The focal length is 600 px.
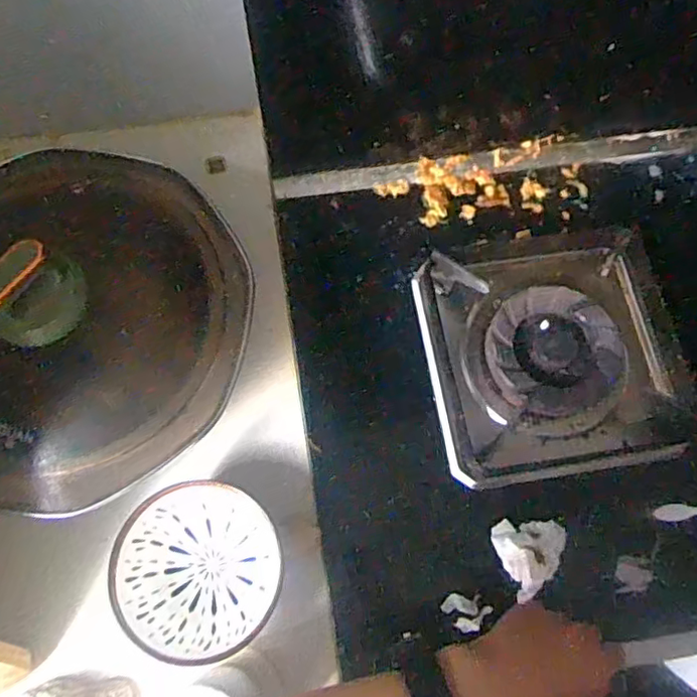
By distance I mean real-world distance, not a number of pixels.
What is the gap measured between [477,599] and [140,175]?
453 mm

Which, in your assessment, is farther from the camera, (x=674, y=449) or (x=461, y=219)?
(x=461, y=219)

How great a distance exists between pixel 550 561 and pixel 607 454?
0.117m

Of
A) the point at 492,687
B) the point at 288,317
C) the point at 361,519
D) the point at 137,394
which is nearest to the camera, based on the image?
the point at 492,687

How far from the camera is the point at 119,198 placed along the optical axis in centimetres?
48.6

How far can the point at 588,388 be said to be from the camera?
551 millimetres

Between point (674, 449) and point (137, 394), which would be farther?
point (674, 449)

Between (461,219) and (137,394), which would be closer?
(137,394)

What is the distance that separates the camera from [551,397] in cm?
54.9

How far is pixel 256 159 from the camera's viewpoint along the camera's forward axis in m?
0.651

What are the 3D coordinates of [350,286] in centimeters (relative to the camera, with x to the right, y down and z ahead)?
(0.2, -6.2, 59.8)

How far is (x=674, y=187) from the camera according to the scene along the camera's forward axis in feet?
2.090

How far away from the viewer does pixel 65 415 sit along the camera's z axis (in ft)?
1.385

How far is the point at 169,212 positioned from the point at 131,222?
1.25 inches

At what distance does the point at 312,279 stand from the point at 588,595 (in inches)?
14.60

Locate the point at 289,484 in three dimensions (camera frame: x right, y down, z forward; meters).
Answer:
(-0.051, 0.118, 0.519)

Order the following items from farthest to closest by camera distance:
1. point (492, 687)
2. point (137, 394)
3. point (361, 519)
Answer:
point (361, 519) > point (137, 394) > point (492, 687)

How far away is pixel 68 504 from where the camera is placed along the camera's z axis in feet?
1.397

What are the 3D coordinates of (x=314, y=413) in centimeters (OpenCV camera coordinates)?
(-3.1, 6.0, 55.3)

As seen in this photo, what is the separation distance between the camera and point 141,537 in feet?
1.546

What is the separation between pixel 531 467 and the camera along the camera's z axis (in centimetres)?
53.6

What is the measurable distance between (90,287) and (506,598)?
0.411 meters

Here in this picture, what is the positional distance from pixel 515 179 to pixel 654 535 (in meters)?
0.368
